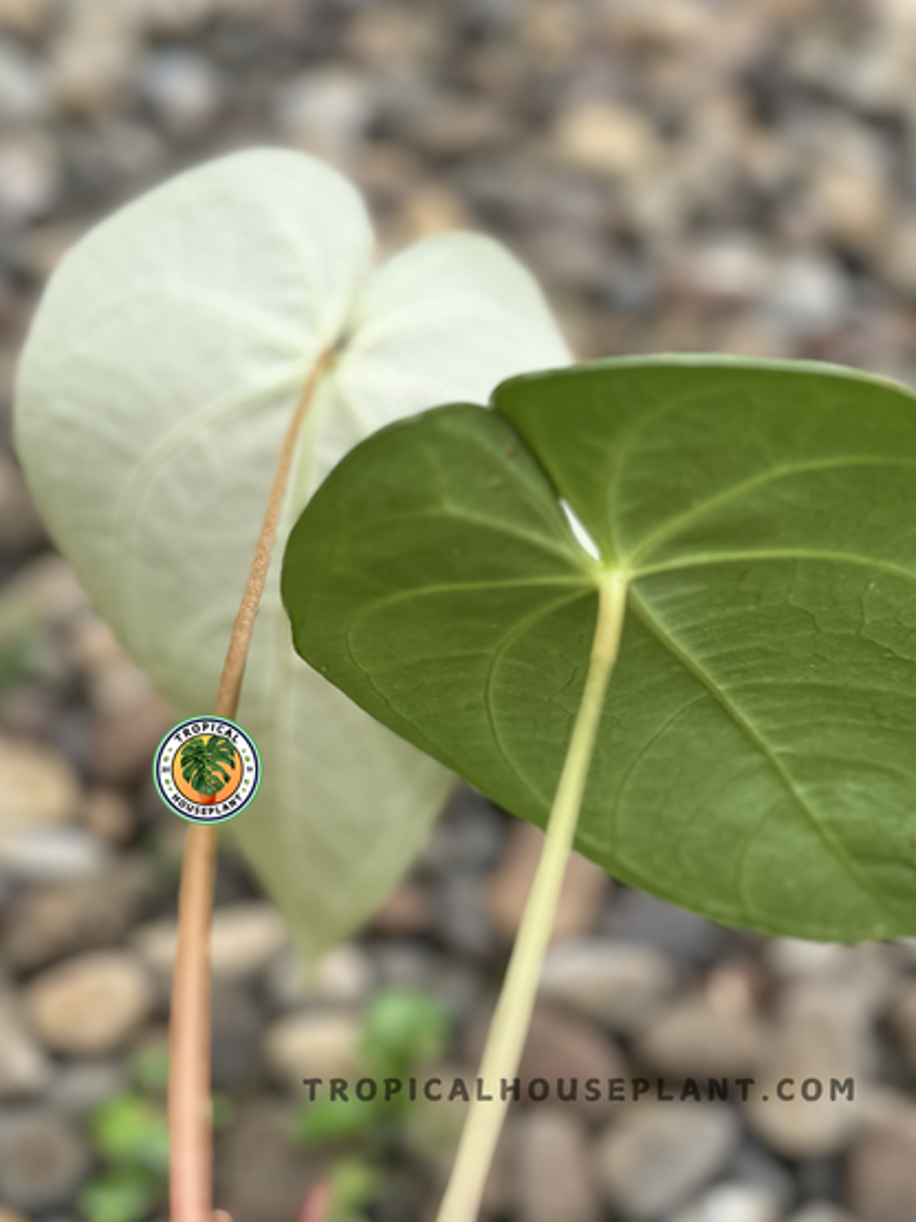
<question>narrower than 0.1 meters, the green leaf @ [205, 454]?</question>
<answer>Yes.</answer>
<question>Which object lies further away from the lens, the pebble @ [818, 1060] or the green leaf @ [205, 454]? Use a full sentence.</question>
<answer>Of the pebble @ [818, 1060] and the green leaf @ [205, 454], the more remote from the camera is the pebble.</answer>
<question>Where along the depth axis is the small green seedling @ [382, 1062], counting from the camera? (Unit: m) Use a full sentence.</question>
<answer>Seen from the camera, the small green seedling @ [382, 1062] lies at a depth of 0.407 meters.</answer>
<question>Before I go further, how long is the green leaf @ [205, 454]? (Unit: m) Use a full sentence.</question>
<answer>At full length, the green leaf @ [205, 454] measures close to 0.117 meters.</answer>
